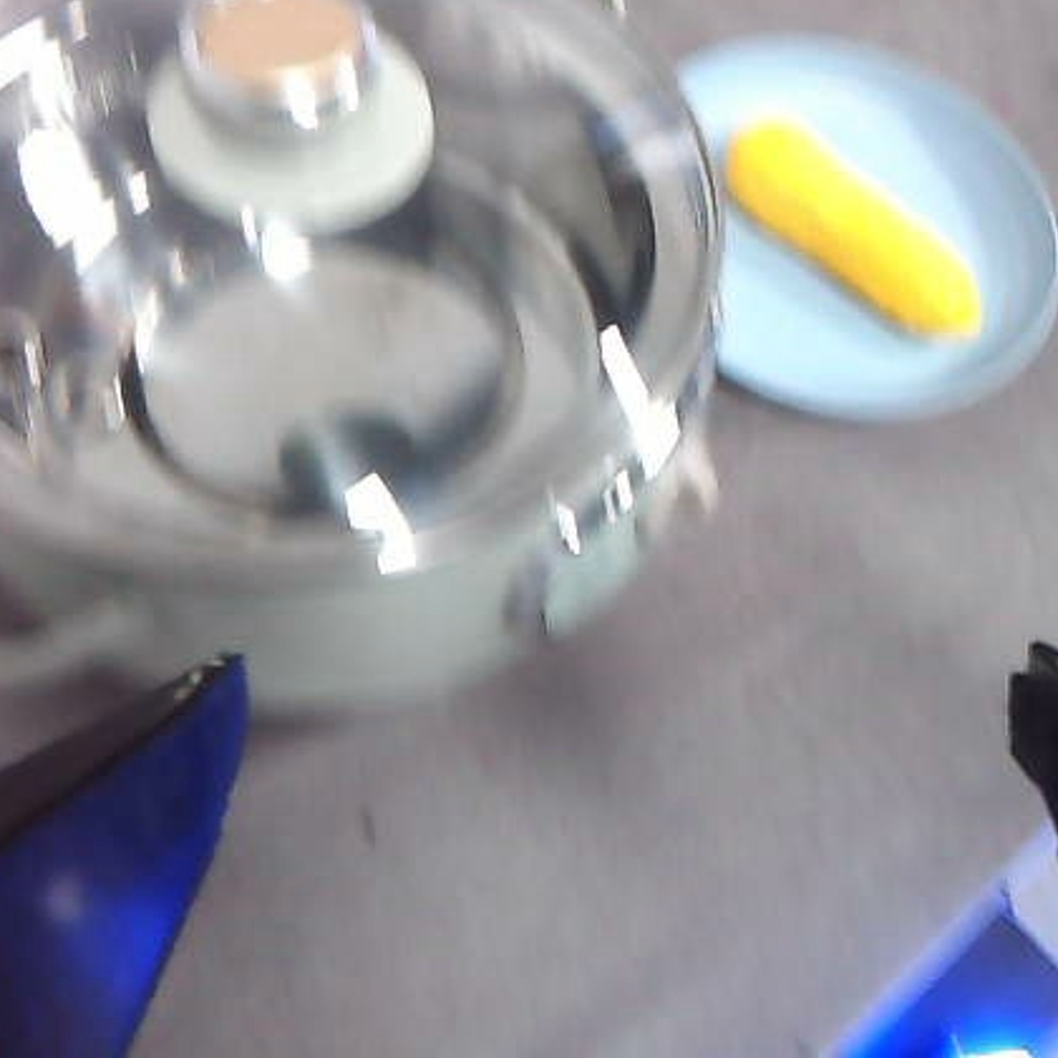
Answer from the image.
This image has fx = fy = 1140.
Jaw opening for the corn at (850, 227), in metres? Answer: 0.041
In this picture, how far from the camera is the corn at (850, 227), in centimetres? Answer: 47.9
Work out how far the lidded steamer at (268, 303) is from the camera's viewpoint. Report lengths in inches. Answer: 16.4
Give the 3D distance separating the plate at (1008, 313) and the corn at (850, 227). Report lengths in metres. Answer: 0.078
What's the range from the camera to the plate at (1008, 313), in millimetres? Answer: 490
